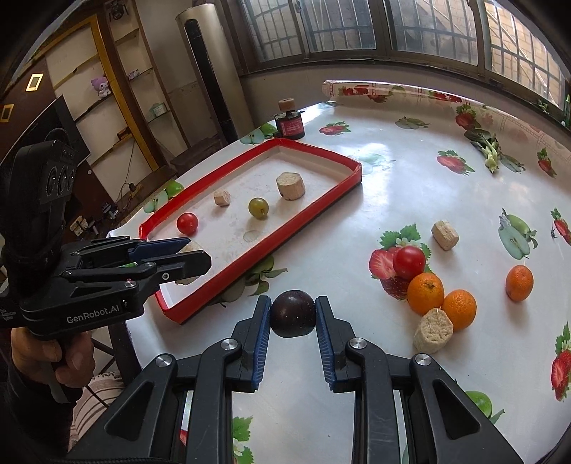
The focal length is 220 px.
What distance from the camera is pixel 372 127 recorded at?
0.417 m

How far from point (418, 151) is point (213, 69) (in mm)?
1849

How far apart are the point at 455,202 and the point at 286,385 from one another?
0.294 m

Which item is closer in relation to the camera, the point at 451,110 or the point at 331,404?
the point at 331,404

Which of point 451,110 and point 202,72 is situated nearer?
point 451,110

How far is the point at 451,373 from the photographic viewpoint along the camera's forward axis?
12.0 cm

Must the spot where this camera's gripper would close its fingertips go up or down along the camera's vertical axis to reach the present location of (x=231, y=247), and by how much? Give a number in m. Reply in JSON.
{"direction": "up", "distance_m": 0.035}

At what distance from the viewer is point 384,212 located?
24.7 centimetres

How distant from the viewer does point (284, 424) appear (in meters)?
0.128

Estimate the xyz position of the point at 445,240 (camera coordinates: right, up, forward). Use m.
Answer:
(0.157, 0.006, 0.184)

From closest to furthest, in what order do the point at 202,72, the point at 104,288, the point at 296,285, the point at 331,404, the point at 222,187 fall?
1. the point at 104,288
2. the point at 331,404
3. the point at 296,285
4. the point at 222,187
5. the point at 202,72

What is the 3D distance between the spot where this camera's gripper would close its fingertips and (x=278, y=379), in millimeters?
77

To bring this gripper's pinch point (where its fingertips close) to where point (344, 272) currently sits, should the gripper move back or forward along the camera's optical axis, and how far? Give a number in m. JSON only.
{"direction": "forward", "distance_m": 0.078}

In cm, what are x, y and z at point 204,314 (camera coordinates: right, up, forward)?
(-9.0, -7.1, 20.8)

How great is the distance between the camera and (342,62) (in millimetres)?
1041

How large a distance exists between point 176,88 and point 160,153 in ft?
2.214

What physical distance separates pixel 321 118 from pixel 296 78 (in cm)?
129.6

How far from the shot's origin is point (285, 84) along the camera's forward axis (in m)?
1.462

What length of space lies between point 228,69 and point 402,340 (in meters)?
2.137

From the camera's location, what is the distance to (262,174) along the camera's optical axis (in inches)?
14.03

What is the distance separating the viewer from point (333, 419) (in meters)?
0.125

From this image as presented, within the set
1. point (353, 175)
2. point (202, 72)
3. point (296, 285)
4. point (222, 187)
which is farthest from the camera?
point (202, 72)

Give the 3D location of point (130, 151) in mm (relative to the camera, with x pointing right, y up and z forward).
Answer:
(-1479, 871, 1489)

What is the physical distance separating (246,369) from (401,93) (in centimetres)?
60.2

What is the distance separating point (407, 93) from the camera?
38.3 cm

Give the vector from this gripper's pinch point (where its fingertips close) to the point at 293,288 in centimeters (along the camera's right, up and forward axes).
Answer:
(0.2, -0.5, 7.9)

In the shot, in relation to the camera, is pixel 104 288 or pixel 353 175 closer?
pixel 104 288
